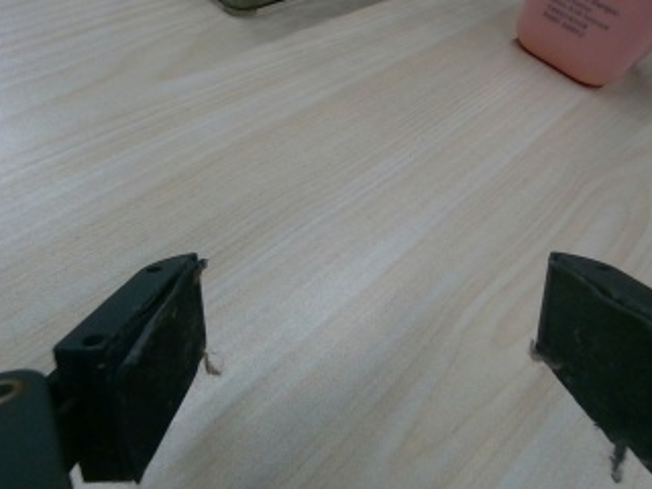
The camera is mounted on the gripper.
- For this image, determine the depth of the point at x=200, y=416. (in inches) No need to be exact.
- 5 in
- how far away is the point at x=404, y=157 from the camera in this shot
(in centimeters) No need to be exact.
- 19 cm
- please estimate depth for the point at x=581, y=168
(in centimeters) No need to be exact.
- 20 cm
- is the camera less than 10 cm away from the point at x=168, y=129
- no
